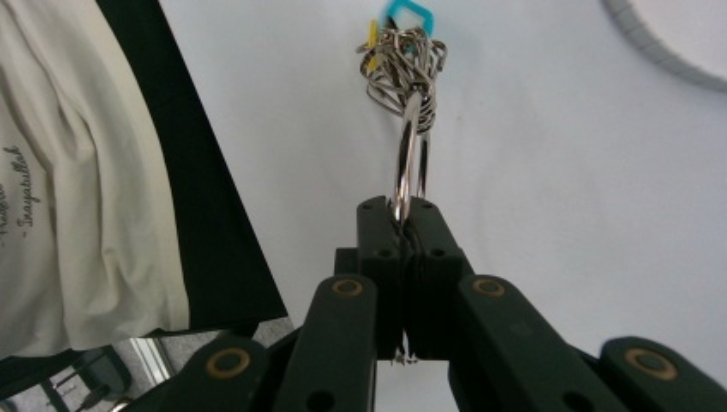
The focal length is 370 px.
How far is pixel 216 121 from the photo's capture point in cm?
23.3

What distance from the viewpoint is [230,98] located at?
227 millimetres

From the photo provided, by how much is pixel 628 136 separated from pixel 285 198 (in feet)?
0.63

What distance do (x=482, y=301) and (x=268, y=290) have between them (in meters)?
0.33

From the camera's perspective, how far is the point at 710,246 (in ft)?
0.62

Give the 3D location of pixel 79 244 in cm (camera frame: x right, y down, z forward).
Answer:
(-24.7, 3.4, 32.3)

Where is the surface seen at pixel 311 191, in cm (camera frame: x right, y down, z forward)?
(-3.2, -0.9, 22.9)

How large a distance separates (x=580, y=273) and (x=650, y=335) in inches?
2.05

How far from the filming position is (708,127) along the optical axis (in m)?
0.18

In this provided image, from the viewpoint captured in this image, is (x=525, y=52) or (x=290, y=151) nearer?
(x=525, y=52)

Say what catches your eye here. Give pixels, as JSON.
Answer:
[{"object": "blue tag", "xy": [403, 16]}, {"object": "large metal key ring", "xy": [412, 155]}]

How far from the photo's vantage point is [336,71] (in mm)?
210

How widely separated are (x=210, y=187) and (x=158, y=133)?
0.07 metres

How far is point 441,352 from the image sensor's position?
0.09 meters

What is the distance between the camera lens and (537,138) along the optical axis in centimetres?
19.6

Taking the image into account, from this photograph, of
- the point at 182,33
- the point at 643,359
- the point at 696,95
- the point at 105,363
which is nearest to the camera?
the point at 643,359

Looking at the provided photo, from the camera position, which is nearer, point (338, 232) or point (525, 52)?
point (525, 52)

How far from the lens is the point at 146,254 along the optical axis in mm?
350
